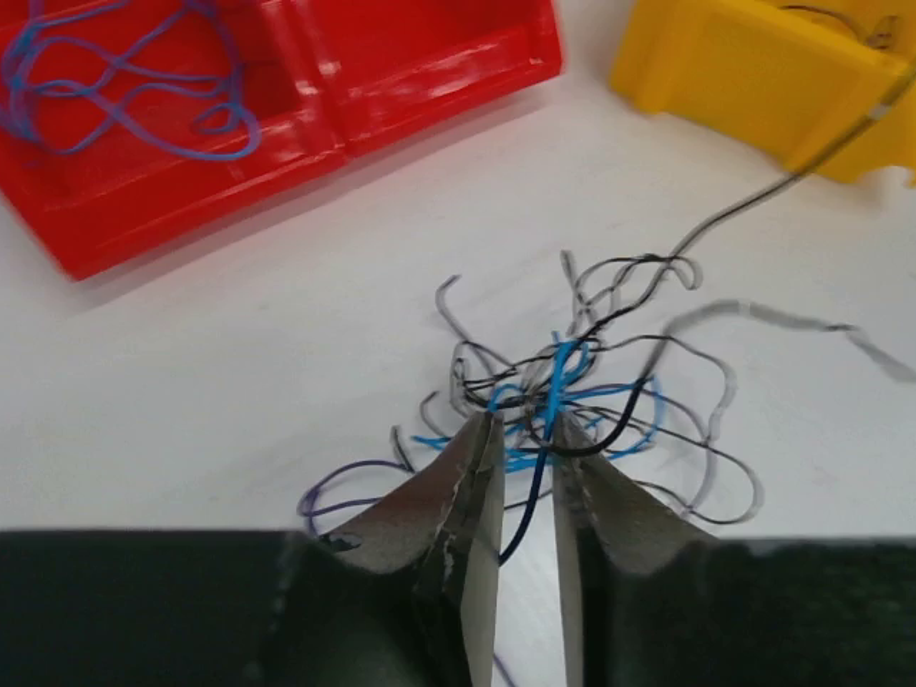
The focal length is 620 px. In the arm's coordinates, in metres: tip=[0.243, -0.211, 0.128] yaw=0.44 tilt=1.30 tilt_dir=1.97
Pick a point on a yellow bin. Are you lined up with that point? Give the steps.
Yellow bin: at (772, 70)
Going straight down, the gripper lands at: (495, 507)
Gap right in the image ~ 0.123 m
Gap up in the image ~ 0.201 m
Image right, in the arm's axes = (cos(yaw), sin(yaw)) = (cos(0.44), sin(0.44)) = (0.905, 0.426)
Image up, in the arm's axes = (-sin(yaw), cos(yaw)) = (-0.426, 0.905)
Move = gap right * image right + gap up * image up = 0.123 * (0.905, 0.426) + 0.201 * (-0.426, 0.905) = (0.026, 0.234) m
New position = tip + move = (0.243, -0.211) + (0.026, 0.234) = (0.269, 0.023) m
Length of the move = sqrt(0.026**2 + 0.234**2) = 0.235 m
Lined up (within 0.02 m)? 0.235 >= 0.02, so no
